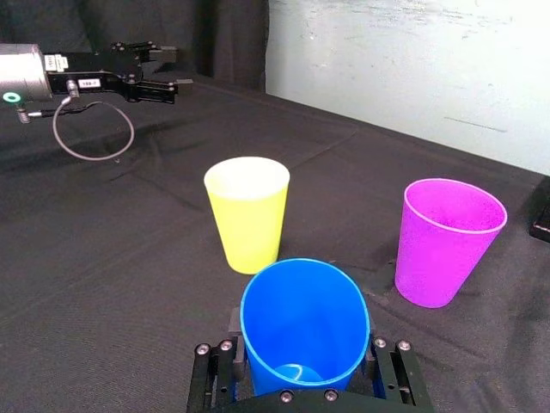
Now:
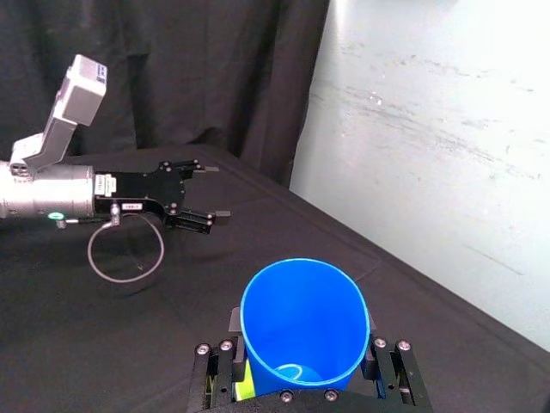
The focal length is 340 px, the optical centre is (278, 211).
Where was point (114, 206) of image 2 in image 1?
[70, 82]
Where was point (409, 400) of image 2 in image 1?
on the gripper
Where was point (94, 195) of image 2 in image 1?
[46, 72]
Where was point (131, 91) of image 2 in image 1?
[81, 18]
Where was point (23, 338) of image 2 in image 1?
[10, 221]
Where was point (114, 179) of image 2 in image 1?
[65, 58]
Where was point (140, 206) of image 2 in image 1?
[98, 82]
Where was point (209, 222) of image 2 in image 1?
[171, 88]
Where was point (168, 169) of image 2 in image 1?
[121, 49]
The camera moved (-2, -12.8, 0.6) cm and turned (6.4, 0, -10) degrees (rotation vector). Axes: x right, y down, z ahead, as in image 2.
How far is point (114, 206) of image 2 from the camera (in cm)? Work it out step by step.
Same point in image 1: (70, 82)
Lens distortion: small
With the camera's turn undone = (70, 82) rotated by (-6.4, 0, 10) degrees = (100, 91)
Parallax in y = 91 - 206 = -115 px
Pixels from centre = 91 - 211 = -120 px
Depth = (focal length × move down - pixels from centre × move ahead) / parallax = (340 × (-12.8) - (-120) × 0.6) / (-115) = (-4352 - (-72)) / (-115) = -4280 / (-115) = 37.2 cm
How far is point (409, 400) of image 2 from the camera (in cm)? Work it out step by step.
Same point in image 1: it moves with the camera, so can't triangulate
Depth ≈ 13.6 cm
